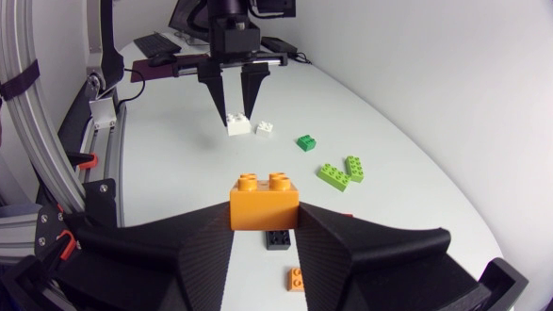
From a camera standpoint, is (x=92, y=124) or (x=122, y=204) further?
(x=92, y=124)

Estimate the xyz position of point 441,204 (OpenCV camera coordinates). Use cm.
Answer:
(46.0, 13.8, 45.6)

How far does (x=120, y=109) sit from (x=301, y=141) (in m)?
0.436

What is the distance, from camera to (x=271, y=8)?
0.239 meters

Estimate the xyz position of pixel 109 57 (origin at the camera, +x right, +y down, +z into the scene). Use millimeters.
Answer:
(-318, -185, 285)

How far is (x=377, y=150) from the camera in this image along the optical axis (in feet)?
1.865

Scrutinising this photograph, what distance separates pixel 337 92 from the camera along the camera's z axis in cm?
83.2

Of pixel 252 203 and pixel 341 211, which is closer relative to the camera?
pixel 252 203

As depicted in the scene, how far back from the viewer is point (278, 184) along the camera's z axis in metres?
0.097

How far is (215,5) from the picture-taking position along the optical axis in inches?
8.68

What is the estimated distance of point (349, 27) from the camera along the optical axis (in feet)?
2.662

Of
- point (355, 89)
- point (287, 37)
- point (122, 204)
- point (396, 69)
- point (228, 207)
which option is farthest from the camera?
point (287, 37)

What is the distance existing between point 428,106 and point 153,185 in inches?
33.01

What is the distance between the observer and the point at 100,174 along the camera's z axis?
26.0 centimetres

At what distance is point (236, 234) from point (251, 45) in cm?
25.7

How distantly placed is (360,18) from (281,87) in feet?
1.632

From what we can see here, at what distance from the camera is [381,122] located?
0.717 m

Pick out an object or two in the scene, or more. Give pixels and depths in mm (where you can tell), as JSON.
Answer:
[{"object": "black brick", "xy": [276, 239], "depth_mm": 289}, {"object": "small orange brick", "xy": [296, 279]}]
